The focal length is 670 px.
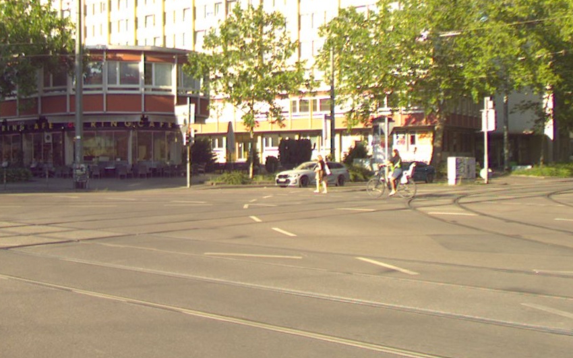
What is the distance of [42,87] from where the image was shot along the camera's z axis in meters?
40.4

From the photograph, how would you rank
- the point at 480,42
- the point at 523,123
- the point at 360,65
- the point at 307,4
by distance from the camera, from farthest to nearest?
the point at 523,123
the point at 307,4
the point at 360,65
the point at 480,42

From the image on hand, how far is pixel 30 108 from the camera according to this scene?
43988mm

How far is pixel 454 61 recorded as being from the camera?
50.3 metres

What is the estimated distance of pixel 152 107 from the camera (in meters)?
43.1

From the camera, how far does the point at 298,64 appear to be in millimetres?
38492

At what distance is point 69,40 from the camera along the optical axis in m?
37.9

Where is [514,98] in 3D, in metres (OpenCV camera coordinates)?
(25.62, -9.08, 84.49)

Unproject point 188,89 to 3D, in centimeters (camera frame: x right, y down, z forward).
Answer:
(-529, -471, 3599)

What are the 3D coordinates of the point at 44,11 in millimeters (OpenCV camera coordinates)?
(-13767, -9364, 36490)

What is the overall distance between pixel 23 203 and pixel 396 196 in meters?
6.65

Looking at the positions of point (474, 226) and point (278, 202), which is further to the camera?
point (278, 202)

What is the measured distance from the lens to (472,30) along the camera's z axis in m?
48.2

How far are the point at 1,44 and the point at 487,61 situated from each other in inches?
1466

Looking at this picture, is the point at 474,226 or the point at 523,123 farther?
the point at 523,123

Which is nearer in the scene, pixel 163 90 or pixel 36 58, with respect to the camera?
pixel 36 58

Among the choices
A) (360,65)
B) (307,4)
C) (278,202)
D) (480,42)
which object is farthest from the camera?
(307,4)

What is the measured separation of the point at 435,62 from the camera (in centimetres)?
5247

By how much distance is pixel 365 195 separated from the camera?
13.1 meters

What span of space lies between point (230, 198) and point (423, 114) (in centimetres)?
5676

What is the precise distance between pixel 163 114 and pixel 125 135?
15.1 ft

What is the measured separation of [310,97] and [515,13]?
24.2 m

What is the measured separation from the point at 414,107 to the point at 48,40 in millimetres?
38735
